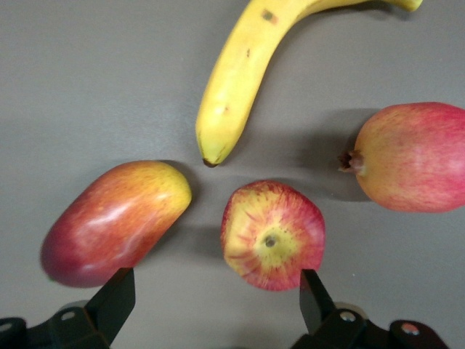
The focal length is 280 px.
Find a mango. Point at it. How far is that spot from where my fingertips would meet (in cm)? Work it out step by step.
Where the fingertips would meet: at (217, 284), depth ≈ 16.4 cm
Mango: at (116, 217), depth ≈ 18.4 cm
Forward = object depth - fingertip depth = 18.4 - 16.4 = 2.0 cm
Right of the fingertips ≈ -6.7 cm
Down from the fingertips ≈ -3.6 cm
Total distance = √(forward² + right² + down²) = √(2.0² + (-6.7)² + (-3.6)²) = 7.9 cm
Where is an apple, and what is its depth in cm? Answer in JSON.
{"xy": [272, 236], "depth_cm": 17.3}
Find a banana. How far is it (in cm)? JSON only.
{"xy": [239, 80], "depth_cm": 19.0}
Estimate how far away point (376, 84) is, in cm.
22.0
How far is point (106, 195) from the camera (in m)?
0.185
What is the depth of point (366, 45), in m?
0.218
